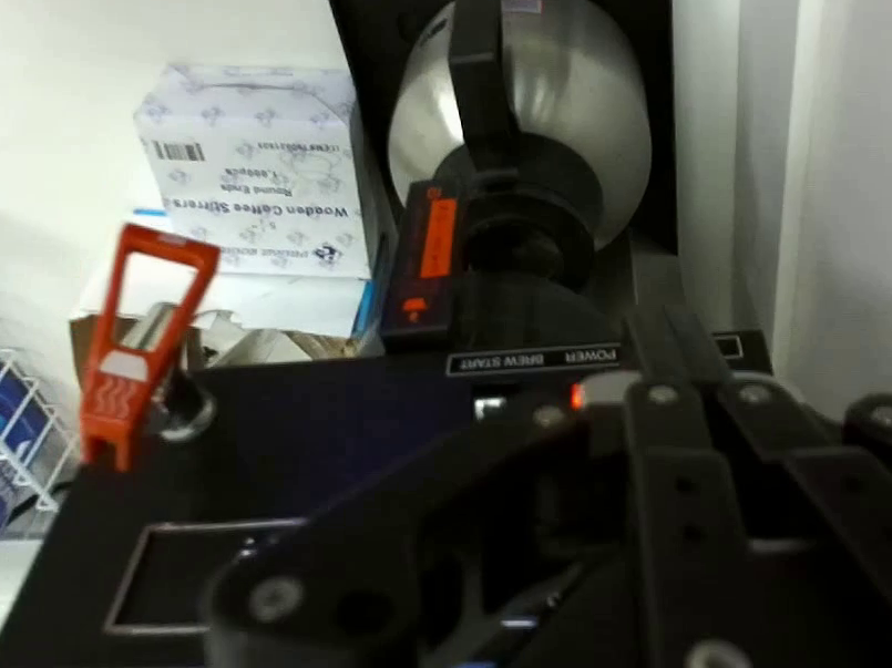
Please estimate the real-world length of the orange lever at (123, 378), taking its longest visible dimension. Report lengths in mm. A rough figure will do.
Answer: 60 mm
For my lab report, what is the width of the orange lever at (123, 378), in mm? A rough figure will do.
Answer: 21 mm
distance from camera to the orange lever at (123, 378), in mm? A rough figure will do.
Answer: 216 mm
